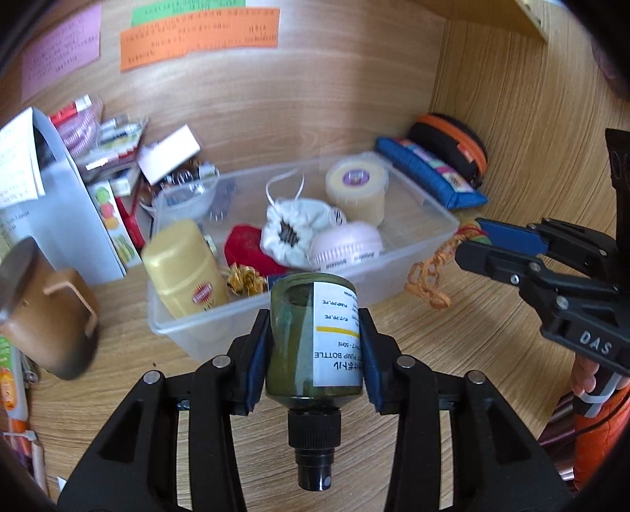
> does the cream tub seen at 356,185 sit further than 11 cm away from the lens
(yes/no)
yes
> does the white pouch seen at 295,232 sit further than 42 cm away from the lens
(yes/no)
no
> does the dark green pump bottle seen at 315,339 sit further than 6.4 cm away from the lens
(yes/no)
yes
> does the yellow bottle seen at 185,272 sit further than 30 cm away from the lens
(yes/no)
no
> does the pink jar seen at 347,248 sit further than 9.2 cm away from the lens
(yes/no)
yes
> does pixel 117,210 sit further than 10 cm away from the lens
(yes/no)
yes
